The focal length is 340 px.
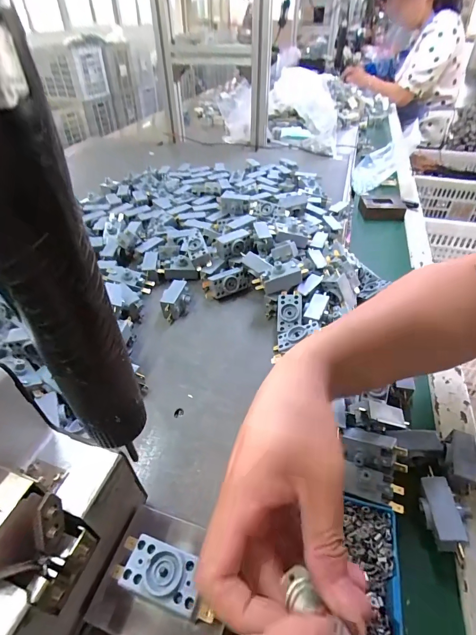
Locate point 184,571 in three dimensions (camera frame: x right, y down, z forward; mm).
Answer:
(-31, 149, 197)

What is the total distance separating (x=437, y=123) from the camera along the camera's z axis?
4.650ft

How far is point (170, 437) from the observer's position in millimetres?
308

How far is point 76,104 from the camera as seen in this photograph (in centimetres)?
203.2

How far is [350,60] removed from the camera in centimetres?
162.0

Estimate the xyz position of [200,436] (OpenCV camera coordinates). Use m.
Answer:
(-0.034, 0.109, 0.308)

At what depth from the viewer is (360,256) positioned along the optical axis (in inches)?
26.89

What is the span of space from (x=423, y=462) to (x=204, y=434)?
0.661 feet

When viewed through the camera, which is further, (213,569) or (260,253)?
(260,253)

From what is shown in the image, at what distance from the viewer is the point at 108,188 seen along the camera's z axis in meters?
0.675

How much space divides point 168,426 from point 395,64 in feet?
6.328

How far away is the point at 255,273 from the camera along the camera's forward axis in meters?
0.435

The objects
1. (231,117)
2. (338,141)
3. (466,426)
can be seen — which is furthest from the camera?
(338,141)

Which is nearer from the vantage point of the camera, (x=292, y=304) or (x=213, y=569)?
(x=213, y=569)

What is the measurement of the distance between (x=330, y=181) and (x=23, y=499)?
83.3 cm

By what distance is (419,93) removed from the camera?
4.381 feet

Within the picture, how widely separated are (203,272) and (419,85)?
1.430 meters

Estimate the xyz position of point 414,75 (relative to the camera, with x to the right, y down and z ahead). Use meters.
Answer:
(0.693, -0.948, 1.315)

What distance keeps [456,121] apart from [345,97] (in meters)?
1.295

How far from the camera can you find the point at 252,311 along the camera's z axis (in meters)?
0.426

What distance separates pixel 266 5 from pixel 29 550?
96.0 centimetres

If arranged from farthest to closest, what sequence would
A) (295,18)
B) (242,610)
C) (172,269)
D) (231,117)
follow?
(295,18) > (231,117) > (172,269) > (242,610)

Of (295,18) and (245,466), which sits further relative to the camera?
(295,18)
